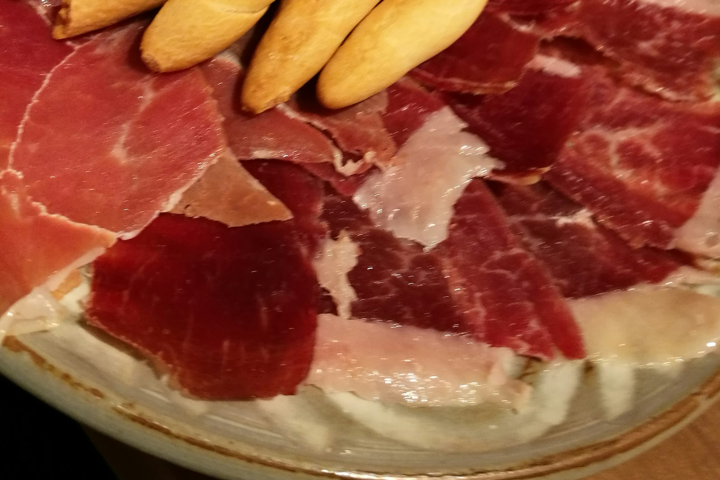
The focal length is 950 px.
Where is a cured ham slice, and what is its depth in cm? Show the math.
Position in the image: (212, 305)
Edges: (94, 271), (314, 333)
Size in the image = √((314 − 94)² + (333 − 271)²) = 229 px
Physical size ≈ 5.6 cm
Distance from the camera = focal length × physical size ÷ size in the image = 950 × 5.6 ÷ 229 = 23.2 cm
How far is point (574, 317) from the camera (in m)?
0.258
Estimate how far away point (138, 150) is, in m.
0.241
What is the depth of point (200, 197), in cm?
24.0
